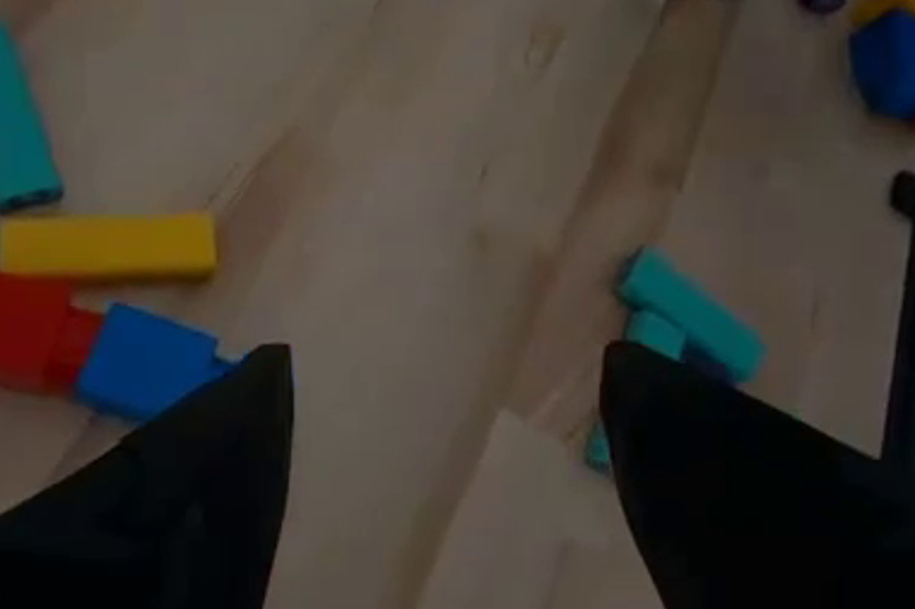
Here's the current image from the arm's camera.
In standard image coordinates, is the x value of the cyan block at pixel <658, 290> greater than half the image width? Yes.
Which direction, left or right, would the cyan block at pixel <658, 290> travel in this view if relocated farther from the gripper on the same side? Right.
If the photo were mistakenly rotated 180 degrees and then flipped left-to-right, which side of centre would the red block at pixel <10, 335> be on, right or left? Left.
